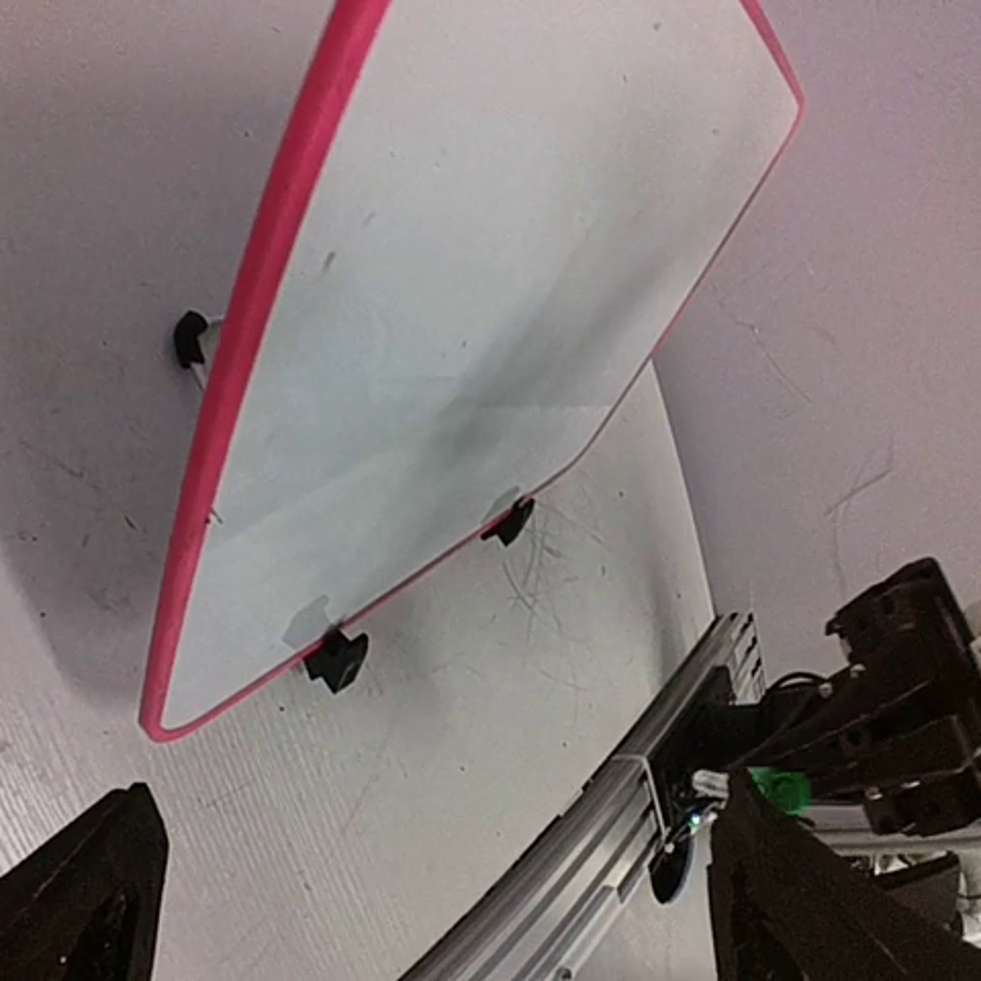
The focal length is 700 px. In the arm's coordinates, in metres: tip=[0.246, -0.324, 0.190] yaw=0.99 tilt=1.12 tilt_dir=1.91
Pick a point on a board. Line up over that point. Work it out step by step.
Board: pixel (509, 184)
Going straight down, the gripper lands at: (30, 740)
Error right in the image ~ 0.017 m
Error up in the image ~ 0.129 m
Image right, in the arm's axes = (cos(yaw), sin(yaw)) = (cos(0.99), sin(0.99)) = (0.549, 0.836)
Image up, in the arm's axes = (-sin(yaw), cos(yaw)) = (-0.836, 0.549)
Move = error right * image right + error up * image up = 0.017 * (0.549, 0.836) + 0.129 * (-0.836, 0.549) = (-0.099, 0.085) m
Goal = tip + move = (0.246, -0.324) + (-0.099, 0.085) = (0.147, -0.239) m
Distance to move = sqrt((-0.099)**2 + 0.085**2) = 0.130 m
Lined up already (within 0.02 m)? 0.130 >= 0.02, so no
